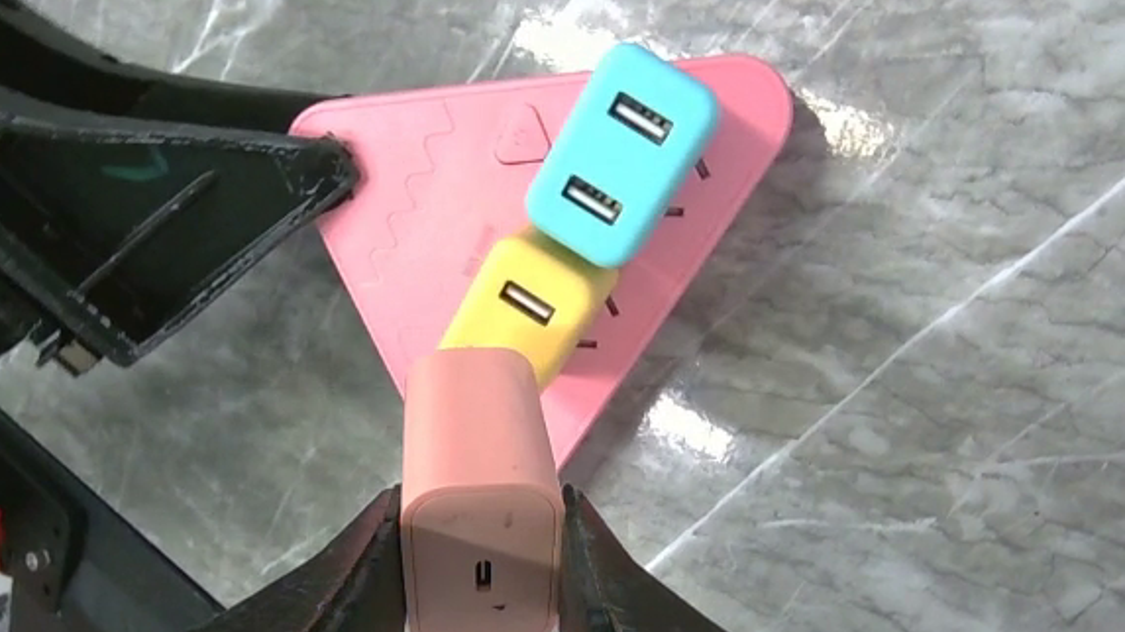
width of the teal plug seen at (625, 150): 2.6 centimeters
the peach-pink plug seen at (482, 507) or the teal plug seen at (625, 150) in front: the peach-pink plug
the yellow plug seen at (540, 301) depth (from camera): 16.7 centimeters
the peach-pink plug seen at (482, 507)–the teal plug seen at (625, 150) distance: 7.7 centimeters
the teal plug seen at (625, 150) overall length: 4.0 centimeters
